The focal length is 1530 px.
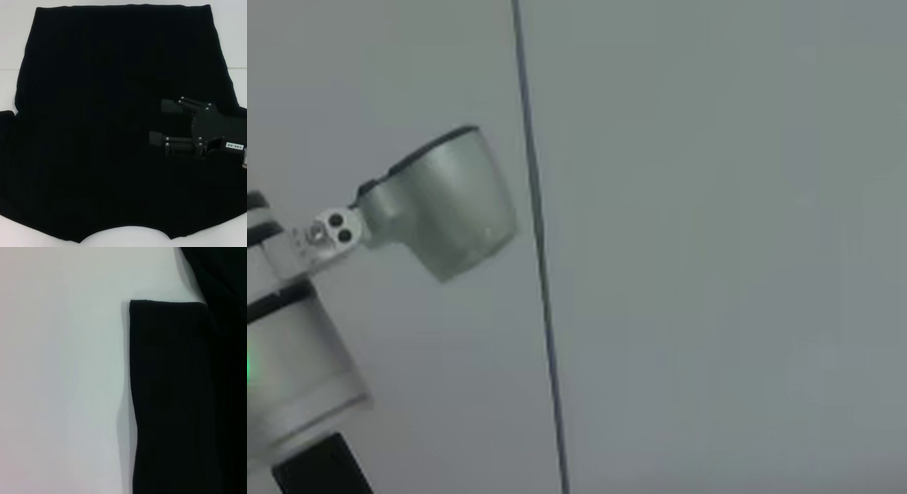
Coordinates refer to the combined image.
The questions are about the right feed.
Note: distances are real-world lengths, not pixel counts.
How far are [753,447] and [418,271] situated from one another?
8.38 inches

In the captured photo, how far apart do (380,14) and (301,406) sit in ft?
1.159

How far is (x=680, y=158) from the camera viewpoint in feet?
2.716

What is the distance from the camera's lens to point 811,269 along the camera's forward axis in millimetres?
852

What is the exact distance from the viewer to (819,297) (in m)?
0.855

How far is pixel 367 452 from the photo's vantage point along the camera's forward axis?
825 millimetres

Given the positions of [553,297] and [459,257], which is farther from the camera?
[553,297]

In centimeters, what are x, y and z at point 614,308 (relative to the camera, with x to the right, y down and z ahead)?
(2.0, 3.3, 83.6)

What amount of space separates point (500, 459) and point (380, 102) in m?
0.203

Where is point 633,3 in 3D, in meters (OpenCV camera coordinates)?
(0.030, -0.129, 0.809)

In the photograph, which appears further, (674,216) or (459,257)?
(674,216)

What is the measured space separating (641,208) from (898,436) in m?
0.204

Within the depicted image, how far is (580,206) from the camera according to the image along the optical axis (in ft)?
2.701

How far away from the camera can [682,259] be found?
32.97 inches

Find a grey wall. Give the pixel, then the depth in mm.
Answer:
(860,14), 831 mm

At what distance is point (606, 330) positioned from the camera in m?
0.837

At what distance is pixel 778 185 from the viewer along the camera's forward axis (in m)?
0.840
